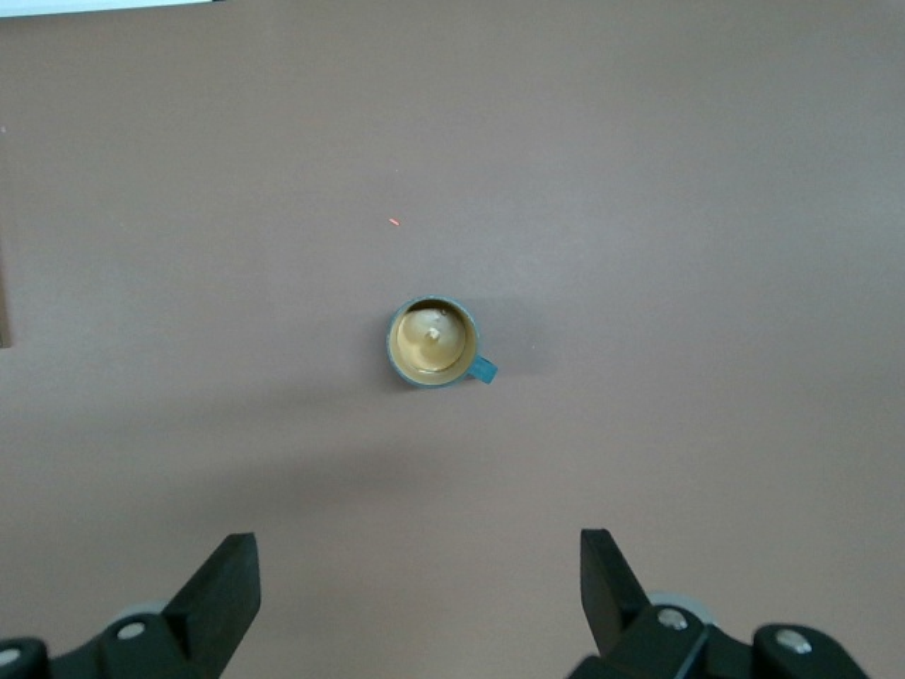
Is the handle in the direction the gripper goes when it moves right in the camera image?

Yes

Which side of the handle do I put my fingers on to slide it closer to the gripper, left or right, in the camera view?

Right

